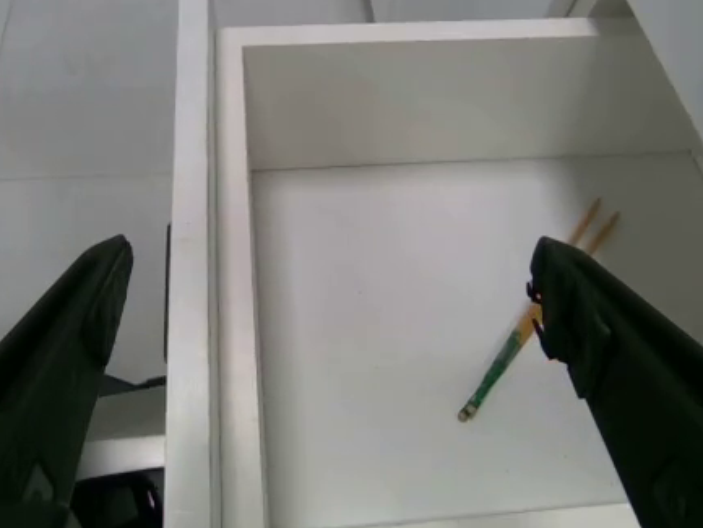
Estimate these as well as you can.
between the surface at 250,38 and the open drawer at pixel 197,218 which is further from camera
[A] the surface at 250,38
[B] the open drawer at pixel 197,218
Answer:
A
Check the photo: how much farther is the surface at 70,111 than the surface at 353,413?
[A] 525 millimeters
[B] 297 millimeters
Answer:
A
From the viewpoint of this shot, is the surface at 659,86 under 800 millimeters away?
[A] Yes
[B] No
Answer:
A
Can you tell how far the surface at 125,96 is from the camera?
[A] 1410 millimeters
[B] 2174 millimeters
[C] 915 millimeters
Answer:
C
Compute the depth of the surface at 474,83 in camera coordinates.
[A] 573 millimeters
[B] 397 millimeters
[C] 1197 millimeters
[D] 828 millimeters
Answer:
B
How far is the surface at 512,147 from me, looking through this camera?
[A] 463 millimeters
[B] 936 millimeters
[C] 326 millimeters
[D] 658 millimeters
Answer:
A
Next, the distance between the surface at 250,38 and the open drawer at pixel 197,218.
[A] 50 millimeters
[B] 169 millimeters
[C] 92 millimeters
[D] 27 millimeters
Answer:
B
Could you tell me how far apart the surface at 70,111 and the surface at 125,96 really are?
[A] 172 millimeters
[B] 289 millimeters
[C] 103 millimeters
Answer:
C
